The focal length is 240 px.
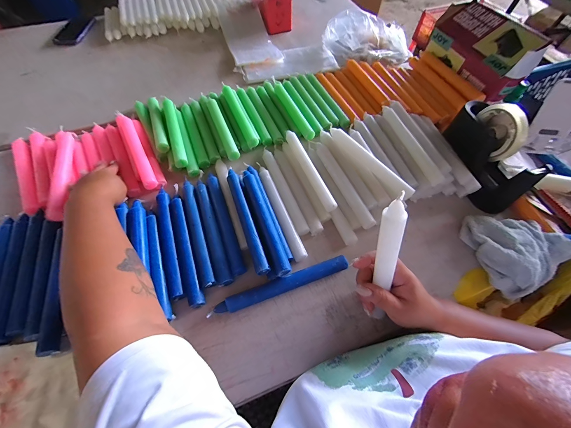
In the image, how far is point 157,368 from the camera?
20.0 centimetres

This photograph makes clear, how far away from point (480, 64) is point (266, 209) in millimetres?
561

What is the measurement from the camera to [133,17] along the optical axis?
760 millimetres

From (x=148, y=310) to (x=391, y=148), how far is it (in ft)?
1.556

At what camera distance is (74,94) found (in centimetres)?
63.7

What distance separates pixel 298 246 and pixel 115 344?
0.828 ft

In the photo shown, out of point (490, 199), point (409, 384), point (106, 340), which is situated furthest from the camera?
point (490, 199)

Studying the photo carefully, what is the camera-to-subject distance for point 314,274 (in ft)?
1.225

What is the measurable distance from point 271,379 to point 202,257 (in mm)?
196

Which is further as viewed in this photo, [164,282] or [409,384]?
[164,282]

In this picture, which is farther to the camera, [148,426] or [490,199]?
[490,199]

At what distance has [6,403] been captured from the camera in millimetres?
296

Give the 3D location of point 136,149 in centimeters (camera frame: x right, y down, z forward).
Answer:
(-28.7, -12.5, 46.8)

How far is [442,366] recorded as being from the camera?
0.240 metres

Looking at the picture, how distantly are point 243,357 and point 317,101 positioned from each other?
54.2 centimetres

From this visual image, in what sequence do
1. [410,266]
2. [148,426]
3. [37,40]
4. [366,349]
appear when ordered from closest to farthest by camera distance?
[148,426], [366,349], [410,266], [37,40]

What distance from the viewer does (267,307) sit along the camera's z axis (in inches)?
14.21

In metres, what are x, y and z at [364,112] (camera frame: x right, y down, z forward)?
(0.177, -0.227, 0.545)

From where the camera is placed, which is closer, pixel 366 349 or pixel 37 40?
pixel 366 349

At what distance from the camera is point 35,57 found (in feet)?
2.301

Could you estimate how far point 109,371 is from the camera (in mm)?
193

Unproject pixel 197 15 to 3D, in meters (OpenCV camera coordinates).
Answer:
(-0.280, -0.634, 0.778)

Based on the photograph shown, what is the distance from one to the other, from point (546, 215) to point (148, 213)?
70.2cm
